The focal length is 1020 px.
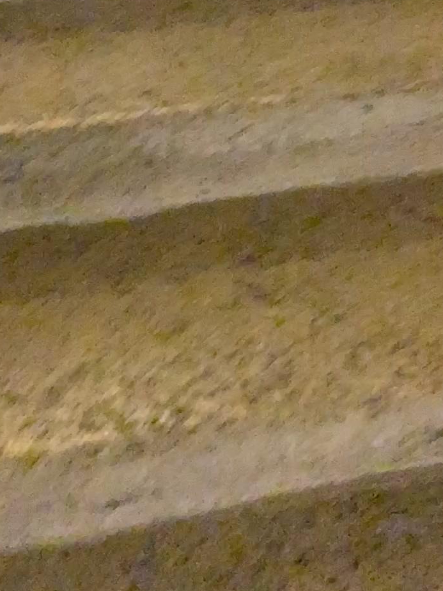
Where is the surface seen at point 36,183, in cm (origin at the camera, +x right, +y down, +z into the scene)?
(-21, -13, 116)

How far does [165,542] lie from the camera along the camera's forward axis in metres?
1.06

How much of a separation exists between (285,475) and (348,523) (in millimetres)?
89

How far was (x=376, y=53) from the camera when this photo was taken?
3.98ft

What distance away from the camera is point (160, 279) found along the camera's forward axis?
3.73ft

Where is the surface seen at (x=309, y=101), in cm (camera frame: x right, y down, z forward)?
(10, -22, 116)

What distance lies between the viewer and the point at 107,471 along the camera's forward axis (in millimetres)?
972

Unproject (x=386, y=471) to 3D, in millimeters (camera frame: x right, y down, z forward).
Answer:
(174, 184, 1096)

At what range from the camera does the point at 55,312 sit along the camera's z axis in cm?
109

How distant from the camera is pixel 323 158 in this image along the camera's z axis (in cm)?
123

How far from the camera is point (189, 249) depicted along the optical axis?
118 centimetres

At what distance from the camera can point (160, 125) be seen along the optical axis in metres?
1.14

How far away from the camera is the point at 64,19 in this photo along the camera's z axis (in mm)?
1321
